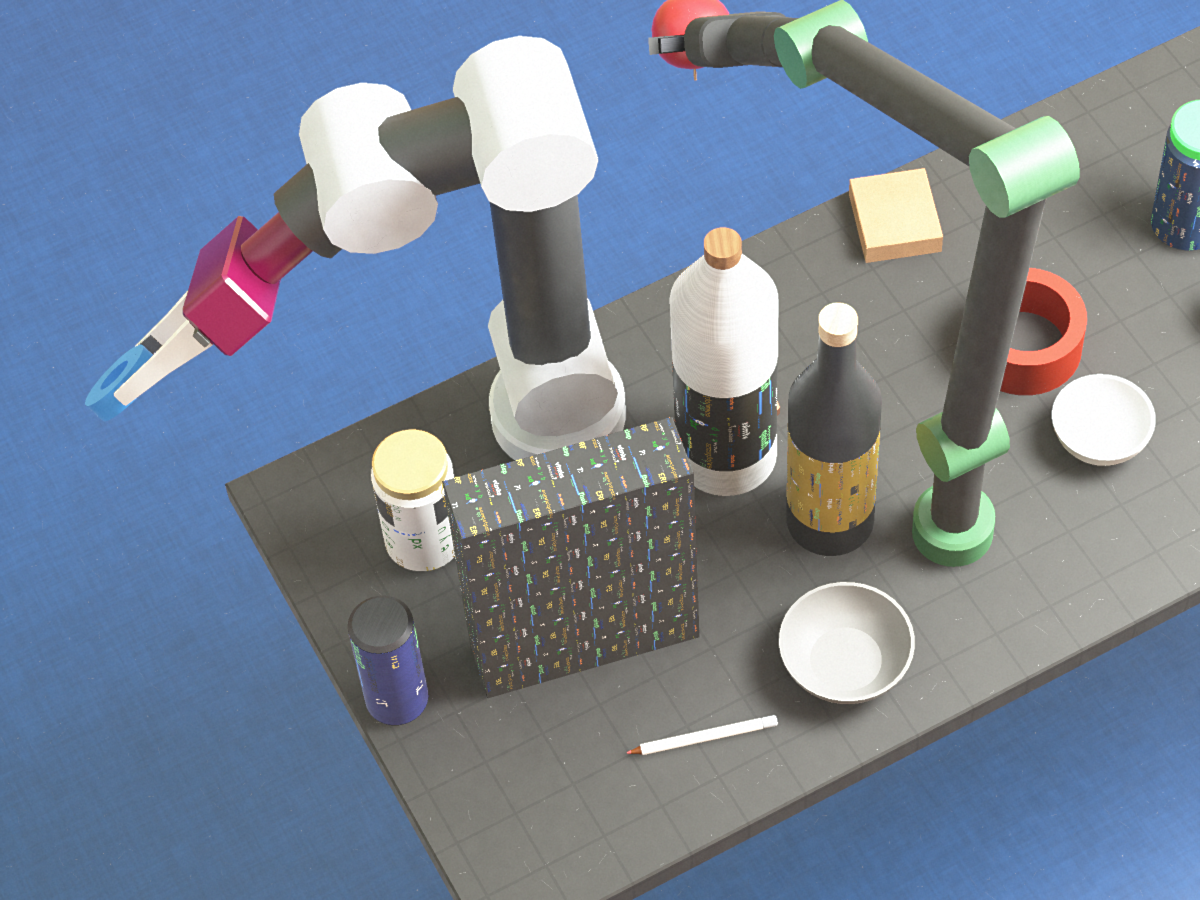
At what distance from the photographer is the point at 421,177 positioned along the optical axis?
227.0cm

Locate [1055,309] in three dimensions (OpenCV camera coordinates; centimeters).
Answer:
(40.6, -12.5, 262.2)

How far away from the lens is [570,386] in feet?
8.153

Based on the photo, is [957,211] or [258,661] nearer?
[957,211]

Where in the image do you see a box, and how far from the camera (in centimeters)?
[576, 556], 231.5 centimeters

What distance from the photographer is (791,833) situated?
328.4cm

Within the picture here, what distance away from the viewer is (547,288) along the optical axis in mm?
2386

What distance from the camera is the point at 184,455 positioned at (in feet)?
11.779

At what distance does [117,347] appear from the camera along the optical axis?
12.077ft

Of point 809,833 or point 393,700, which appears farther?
point 809,833

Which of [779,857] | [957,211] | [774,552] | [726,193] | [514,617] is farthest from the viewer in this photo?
[726,193]

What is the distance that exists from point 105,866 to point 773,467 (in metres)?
1.110

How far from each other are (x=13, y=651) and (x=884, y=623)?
53.40 inches

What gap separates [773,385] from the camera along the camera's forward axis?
246.0 cm

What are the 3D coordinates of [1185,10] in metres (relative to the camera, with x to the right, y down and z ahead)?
(0.776, -0.582, 3.895)

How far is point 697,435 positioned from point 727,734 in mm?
256

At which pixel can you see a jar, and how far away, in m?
(413, 499), 2.432 m

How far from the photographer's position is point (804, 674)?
2.450m

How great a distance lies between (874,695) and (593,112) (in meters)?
1.593
